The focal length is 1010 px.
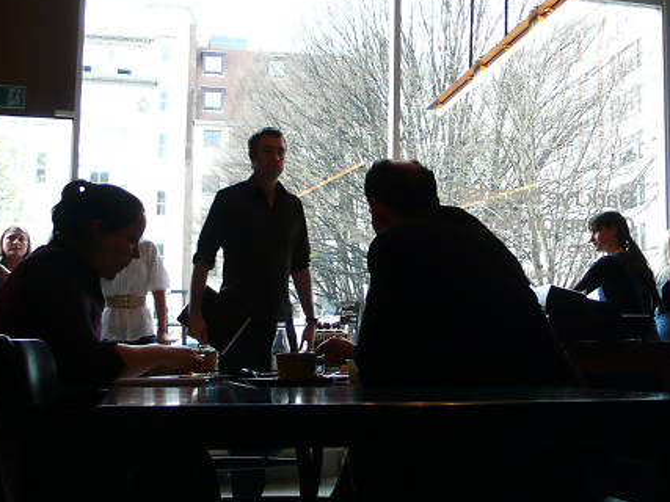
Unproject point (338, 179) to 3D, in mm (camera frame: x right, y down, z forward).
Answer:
(25, -544, 7700)

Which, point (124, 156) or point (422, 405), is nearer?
point (422, 405)

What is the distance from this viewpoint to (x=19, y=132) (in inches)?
279

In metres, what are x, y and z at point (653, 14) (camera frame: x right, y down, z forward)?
(2.74, -2.03, 8.53)

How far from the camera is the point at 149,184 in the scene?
7.35 meters

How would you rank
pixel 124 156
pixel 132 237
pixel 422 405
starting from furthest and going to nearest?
pixel 124 156
pixel 132 237
pixel 422 405

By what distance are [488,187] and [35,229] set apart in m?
3.42

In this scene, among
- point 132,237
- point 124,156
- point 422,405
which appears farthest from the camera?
point 124,156

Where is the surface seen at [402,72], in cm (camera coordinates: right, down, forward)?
(53, -140, 792)

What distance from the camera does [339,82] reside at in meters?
7.79

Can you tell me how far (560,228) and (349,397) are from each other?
273 inches

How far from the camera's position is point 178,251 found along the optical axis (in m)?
7.39

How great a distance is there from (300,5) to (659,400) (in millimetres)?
6950

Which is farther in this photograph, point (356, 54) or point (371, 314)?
point (356, 54)

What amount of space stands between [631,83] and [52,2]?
468 centimetres

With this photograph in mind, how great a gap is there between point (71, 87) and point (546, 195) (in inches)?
151

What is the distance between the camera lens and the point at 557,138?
8133 mm

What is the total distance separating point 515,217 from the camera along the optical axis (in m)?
7.99

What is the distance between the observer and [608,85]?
8334mm

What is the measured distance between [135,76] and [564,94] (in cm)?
342

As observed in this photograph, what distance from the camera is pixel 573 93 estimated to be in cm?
821

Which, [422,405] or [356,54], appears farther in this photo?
[356,54]

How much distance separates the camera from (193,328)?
356 centimetres
